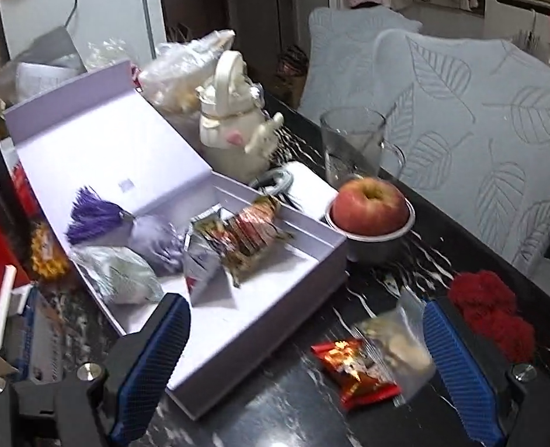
Input: Depth reading at the point at <349, 35>?
Options: 20.2 cm | 89.4 cm | 9.6 cm | 42.5 cm
Output: 89.4 cm
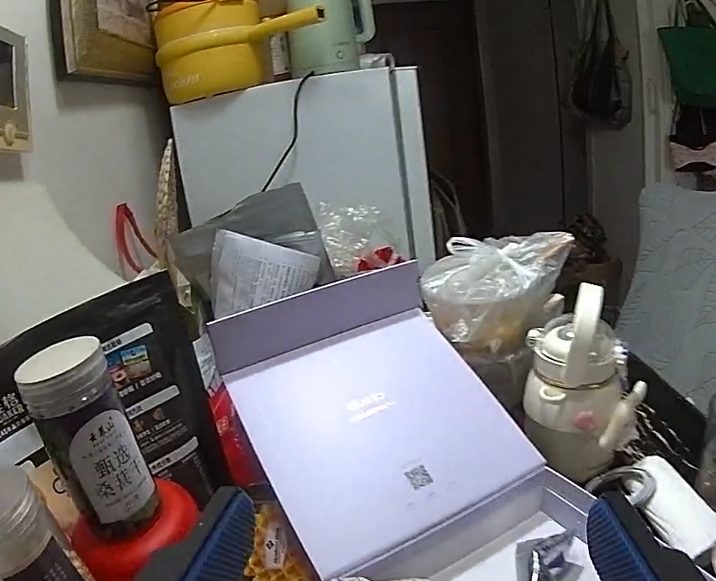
Input: Depth reading at the point at <98, 188>?
Options: 76.8 cm | 40.3 cm
Output: 76.8 cm
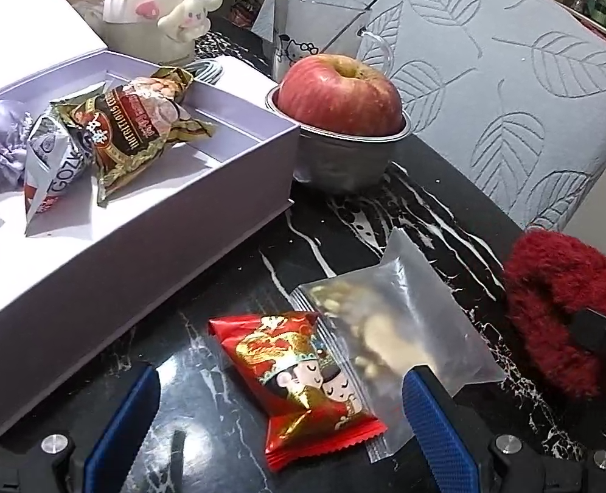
Input: Depth reading at the point at <101, 388>?
Options: 6.7 cm | 28.3 cm | 13.8 cm
Output: 13.8 cm
